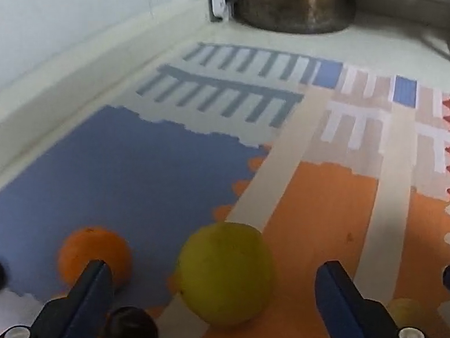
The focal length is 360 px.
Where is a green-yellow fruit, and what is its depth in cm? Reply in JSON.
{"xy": [225, 275], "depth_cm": 14.9}
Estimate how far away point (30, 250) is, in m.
0.213
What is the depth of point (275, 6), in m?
0.457
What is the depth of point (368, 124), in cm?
29.4
